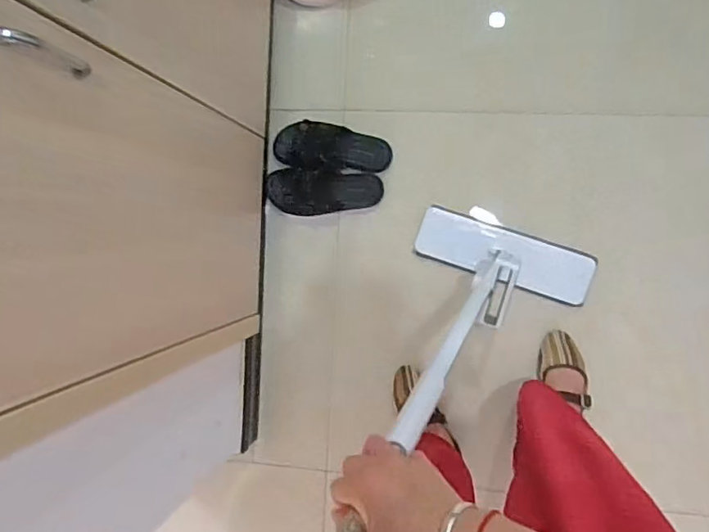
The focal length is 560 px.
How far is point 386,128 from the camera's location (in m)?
1.167

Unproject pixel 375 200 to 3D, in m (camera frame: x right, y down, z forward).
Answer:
(0.044, -0.137, 1.185)

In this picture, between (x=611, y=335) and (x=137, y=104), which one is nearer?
(x=137, y=104)

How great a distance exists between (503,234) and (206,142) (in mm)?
624

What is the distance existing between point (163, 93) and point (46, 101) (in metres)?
0.207

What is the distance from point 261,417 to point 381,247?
1.543ft

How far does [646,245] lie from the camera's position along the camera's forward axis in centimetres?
110.3

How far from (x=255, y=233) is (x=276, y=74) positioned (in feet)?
1.228

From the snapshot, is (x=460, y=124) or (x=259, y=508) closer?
(x=460, y=124)

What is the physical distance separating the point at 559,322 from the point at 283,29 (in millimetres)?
840

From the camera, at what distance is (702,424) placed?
3.625 feet

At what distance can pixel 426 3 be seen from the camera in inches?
45.28

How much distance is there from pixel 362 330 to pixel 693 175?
71.6cm

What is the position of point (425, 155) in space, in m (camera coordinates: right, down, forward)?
(0.146, -0.227, 1.158)

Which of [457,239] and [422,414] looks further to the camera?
[457,239]

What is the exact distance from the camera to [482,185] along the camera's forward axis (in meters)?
1.151

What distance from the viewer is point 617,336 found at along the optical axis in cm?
111.5

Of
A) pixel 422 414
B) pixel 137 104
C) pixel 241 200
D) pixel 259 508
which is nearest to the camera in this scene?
pixel 422 414

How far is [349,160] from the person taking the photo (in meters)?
1.159

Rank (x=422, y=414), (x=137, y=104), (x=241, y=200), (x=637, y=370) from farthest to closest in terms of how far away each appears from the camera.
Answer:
1. (x=637, y=370)
2. (x=241, y=200)
3. (x=137, y=104)
4. (x=422, y=414)

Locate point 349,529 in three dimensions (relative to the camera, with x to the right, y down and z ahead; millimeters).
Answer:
(-3, 200, 426)

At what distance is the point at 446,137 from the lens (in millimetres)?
1142

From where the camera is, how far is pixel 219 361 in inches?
39.65
